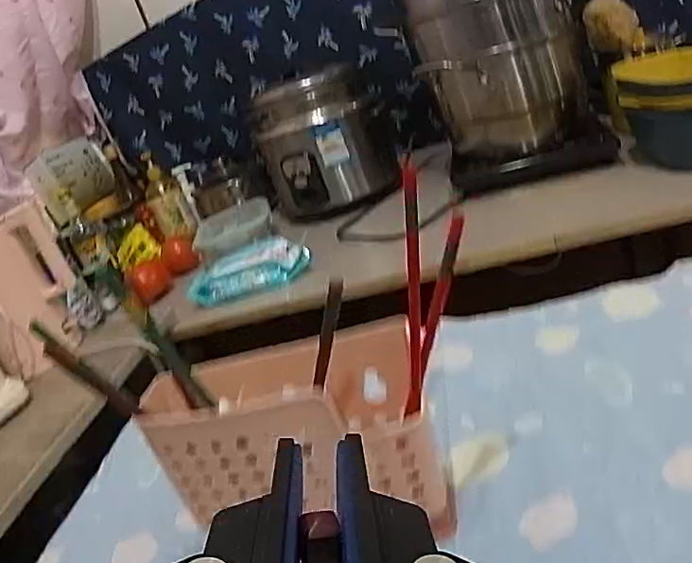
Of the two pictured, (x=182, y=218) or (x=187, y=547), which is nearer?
(x=187, y=547)

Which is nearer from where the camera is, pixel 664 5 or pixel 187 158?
pixel 664 5

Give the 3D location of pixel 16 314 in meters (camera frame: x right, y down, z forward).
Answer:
(-0.502, 0.046, 0.795)

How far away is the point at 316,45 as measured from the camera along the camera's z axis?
1.217 meters

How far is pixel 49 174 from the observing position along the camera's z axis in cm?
120.5

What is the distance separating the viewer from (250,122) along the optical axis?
106.6cm

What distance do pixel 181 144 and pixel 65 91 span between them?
328mm

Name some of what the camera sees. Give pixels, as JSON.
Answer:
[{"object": "holder", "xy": [279, 442]}]

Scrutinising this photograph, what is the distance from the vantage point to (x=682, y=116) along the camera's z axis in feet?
2.240

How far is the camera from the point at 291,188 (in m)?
1.061

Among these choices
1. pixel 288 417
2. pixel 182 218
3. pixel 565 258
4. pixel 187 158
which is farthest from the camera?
pixel 187 158

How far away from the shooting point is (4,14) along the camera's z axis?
3.415 ft

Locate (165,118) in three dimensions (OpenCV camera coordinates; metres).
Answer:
(-0.444, -0.409, 1.376)

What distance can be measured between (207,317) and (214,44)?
723mm

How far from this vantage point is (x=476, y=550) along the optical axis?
0.354 m

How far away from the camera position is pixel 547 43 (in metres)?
0.811

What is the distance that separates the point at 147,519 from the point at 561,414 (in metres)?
0.376

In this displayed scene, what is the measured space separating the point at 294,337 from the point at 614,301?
18.36 inches
